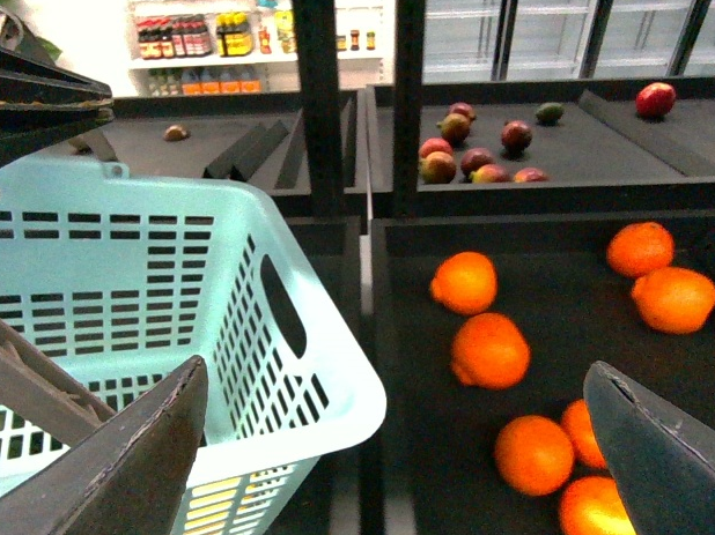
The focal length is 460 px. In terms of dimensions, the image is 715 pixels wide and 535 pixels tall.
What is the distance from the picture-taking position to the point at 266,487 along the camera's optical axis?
0.790 feet

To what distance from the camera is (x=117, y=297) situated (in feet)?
1.358

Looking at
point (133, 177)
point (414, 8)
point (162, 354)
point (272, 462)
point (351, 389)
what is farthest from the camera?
point (414, 8)

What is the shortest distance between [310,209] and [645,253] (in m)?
0.541

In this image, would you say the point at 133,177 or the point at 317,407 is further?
the point at 133,177

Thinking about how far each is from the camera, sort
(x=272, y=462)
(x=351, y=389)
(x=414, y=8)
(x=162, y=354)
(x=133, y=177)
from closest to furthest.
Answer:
(x=272, y=462) < (x=351, y=389) < (x=133, y=177) < (x=162, y=354) < (x=414, y=8)

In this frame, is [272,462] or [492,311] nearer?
[272,462]

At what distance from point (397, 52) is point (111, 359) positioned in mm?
542

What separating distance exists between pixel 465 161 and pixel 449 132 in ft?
0.334

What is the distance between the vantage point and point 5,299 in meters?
0.370

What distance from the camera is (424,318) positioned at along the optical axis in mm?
674

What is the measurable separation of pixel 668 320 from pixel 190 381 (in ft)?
2.342

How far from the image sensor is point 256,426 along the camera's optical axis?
37.5 centimetres

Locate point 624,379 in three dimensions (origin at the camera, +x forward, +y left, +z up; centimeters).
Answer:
(9.0, -5.3, -2.2)

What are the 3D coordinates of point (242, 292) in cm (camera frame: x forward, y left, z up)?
(41.6, 10.4, -2.3)

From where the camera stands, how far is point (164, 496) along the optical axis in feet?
0.271

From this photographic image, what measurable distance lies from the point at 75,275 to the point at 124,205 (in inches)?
2.93

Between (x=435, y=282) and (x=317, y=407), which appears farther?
(x=435, y=282)

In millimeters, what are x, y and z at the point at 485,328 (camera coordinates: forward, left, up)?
(561, -156, -75)

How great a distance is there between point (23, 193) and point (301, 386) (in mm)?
251

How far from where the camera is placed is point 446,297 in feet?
2.238

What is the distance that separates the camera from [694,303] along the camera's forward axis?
616mm

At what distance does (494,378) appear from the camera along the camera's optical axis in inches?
21.20
